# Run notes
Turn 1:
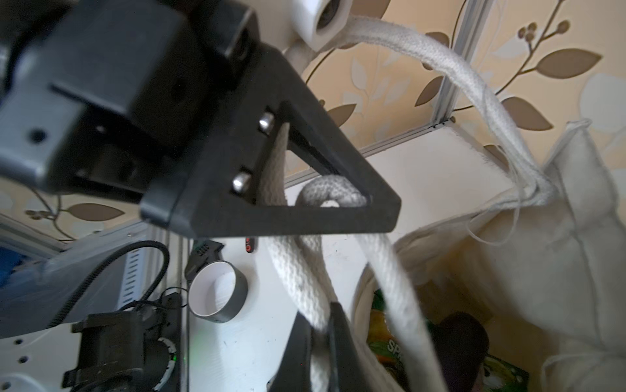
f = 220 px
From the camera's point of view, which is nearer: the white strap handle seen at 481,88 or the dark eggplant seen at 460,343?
The closer one is the white strap handle.
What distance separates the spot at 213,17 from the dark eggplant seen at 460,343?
I get 31.1 centimeters.
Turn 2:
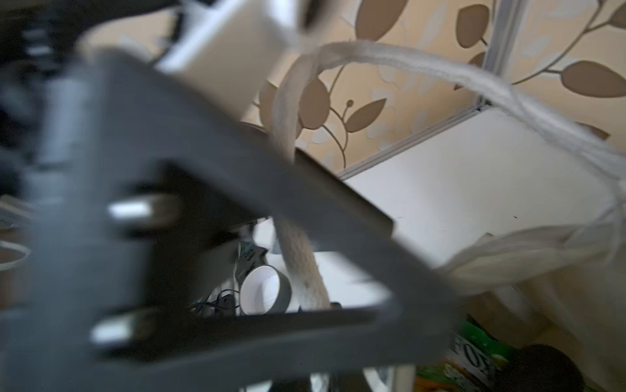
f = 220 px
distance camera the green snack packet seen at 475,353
The camera is 24.4 centimeters from the green snack packet seen at 475,353.
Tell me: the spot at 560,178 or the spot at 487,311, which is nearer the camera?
Should be the spot at 487,311.
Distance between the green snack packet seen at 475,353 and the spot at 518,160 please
Estimated: 37.3 centimeters.
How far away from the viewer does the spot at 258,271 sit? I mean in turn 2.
It's roughly 43.5 centimeters from the lens.
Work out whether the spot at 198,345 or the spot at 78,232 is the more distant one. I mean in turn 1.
The spot at 78,232 lies farther out.
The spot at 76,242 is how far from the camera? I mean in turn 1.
50.9 centimeters, roughly.
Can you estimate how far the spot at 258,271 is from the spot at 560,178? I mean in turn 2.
Best guess: 58.4 centimeters.
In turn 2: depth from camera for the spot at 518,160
Roughly 44.0 centimeters.
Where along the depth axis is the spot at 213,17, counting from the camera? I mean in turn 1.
It's 6.1 centimeters away.
